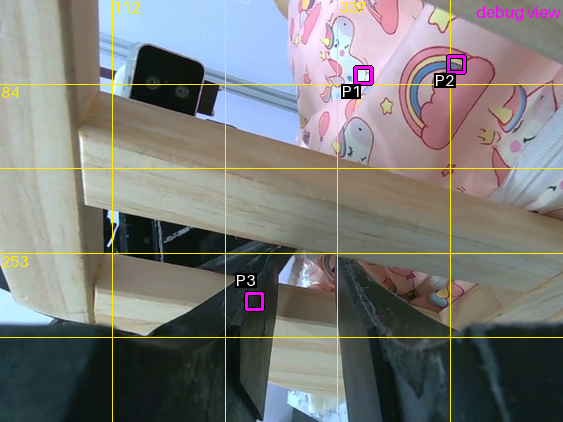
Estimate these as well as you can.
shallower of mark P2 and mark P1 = Mark P2
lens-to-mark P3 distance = 10 cm
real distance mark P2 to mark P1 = 11 cm
